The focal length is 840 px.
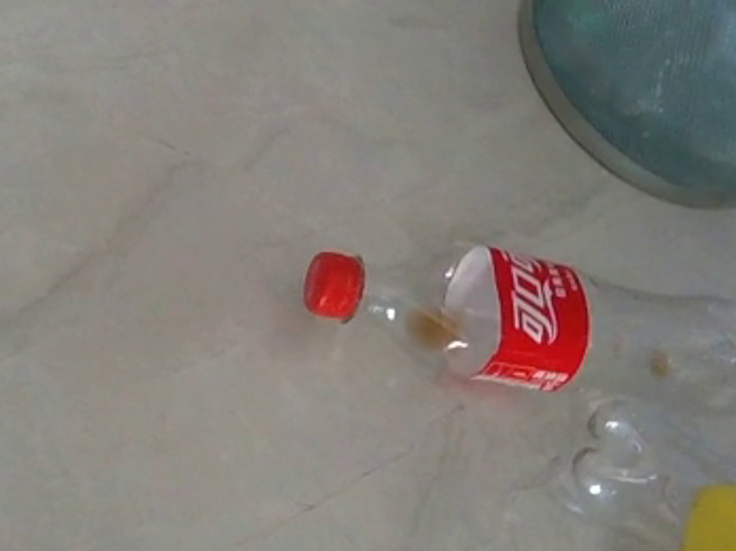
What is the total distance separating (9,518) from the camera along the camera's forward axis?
0.327 m

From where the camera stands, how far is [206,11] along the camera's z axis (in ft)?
1.539

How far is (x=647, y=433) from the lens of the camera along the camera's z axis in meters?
0.466

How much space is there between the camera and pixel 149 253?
1.299ft

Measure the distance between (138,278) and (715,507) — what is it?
1.077ft

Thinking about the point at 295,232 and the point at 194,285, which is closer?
the point at 194,285

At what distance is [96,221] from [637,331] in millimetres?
296

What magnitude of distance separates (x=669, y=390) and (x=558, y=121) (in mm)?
176

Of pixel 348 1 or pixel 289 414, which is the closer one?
pixel 289 414

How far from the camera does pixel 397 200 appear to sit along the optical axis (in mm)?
468

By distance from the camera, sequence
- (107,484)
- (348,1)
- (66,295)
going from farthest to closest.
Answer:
(348,1) → (66,295) → (107,484)

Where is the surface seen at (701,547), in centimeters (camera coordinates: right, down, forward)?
(3.6, 3.0, 9.9)

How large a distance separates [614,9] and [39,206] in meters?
0.334

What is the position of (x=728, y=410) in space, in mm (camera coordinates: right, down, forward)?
(199, 74, 498)

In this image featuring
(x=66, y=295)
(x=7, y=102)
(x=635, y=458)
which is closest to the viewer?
(x=66, y=295)

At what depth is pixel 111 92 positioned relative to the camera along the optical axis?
0.423 meters

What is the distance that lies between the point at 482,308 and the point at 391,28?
8.32 inches

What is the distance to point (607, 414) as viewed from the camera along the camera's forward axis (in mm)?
457

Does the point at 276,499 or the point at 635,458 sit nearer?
the point at 276,499

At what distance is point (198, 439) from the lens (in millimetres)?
371

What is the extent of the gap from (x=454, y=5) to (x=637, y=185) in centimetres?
16.4

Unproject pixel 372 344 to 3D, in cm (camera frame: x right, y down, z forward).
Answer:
(0.1, 3.4, 42.6)

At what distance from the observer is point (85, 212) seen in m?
0.391
